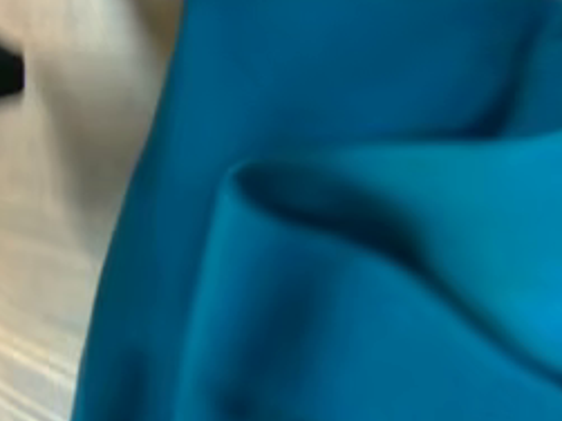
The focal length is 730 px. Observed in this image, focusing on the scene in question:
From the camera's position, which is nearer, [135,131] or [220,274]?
[220,274]

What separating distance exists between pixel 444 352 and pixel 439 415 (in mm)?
21

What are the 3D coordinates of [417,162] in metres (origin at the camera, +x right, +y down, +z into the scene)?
(0.041, -0.014, 0.220)

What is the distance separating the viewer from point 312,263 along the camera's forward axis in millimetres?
234

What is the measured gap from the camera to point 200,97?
0.867ft

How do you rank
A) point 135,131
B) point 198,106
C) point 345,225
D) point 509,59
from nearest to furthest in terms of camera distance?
point 509,59, point 345,225, point 198,106, point 135,131

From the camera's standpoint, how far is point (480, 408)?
21.9 centimetres

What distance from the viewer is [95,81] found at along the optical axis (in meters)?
0.31

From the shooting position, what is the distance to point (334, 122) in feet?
0.79

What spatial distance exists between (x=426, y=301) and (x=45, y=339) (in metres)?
0.21

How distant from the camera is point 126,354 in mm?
286

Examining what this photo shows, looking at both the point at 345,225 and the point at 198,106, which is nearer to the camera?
the point at 345,225

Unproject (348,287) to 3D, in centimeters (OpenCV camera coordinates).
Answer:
(2.2, 2.5, 23.3)

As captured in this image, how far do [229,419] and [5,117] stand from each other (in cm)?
18.5

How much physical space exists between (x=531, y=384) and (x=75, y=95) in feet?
0.72

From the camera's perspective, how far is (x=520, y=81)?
211mm

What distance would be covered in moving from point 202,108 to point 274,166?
41 millimetres

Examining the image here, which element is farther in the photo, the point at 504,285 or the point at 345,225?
the point at 345,225

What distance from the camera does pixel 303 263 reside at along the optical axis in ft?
0.77

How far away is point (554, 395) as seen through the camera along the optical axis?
205 millimetres

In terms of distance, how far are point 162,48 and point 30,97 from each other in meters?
0.08

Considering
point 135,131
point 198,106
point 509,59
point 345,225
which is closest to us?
point 509,59

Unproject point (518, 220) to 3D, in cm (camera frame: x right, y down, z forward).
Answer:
(6.8, 0.3, 20.5)
